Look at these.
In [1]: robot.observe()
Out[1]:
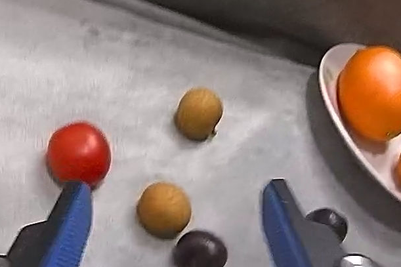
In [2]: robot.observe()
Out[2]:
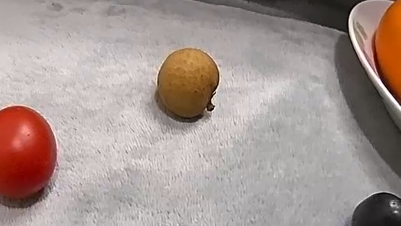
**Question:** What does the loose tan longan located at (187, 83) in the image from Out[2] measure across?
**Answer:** Roughly 27 mm

